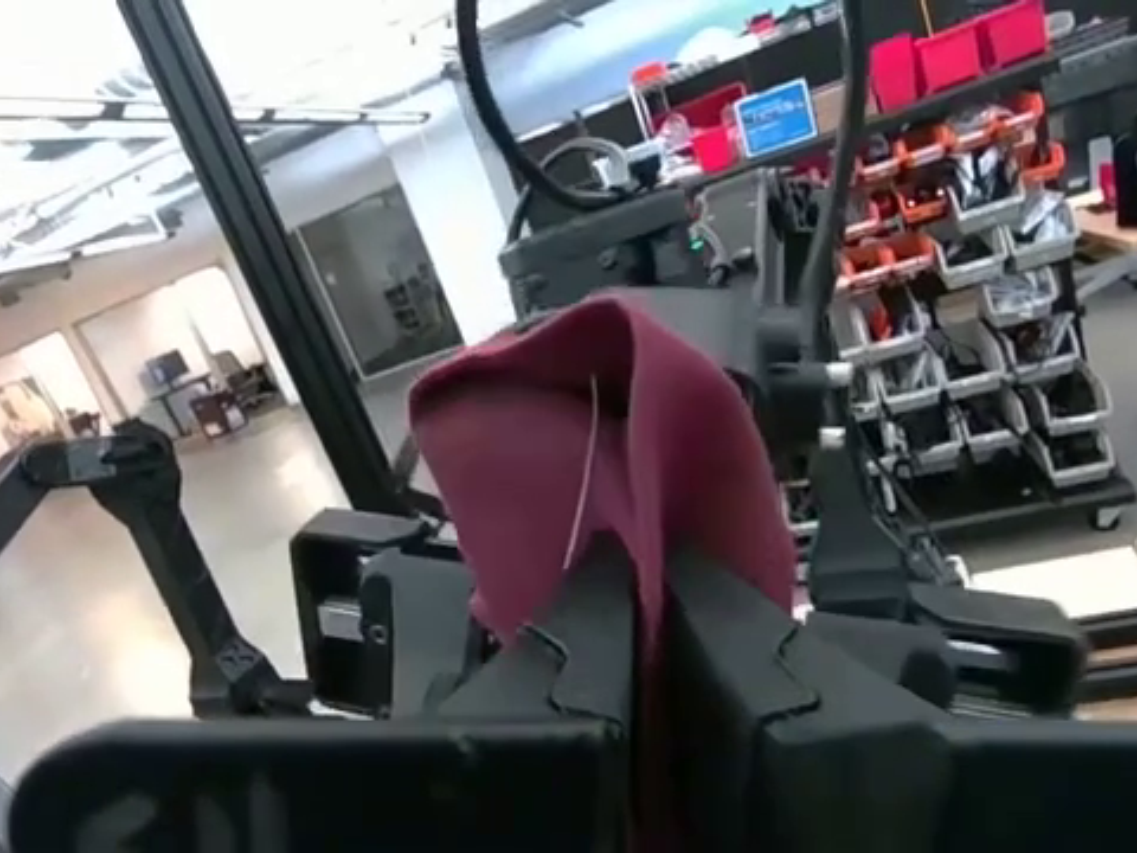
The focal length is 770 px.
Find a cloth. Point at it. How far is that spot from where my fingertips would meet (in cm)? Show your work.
Where the fingertips would meet: pixel (628, 560), depth ≈ 10.9 cm
Cloth: pixel (650, 472), depth ≈ 9.2 cm
Ahead = object depth - fingertip depth = 9.2 - 10.9 = -1.7 cm
Right of the fingertips ≈ 0.1 cm
Down from the fingertips ≈ -1.3 cm
Distance = √(ahead² + right² + down²) = √((-1.7)² + 0.1² + (-1.3)²) = 2.1 cm
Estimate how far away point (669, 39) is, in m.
4.70
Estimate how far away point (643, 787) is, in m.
0.08
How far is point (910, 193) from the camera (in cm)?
202.1
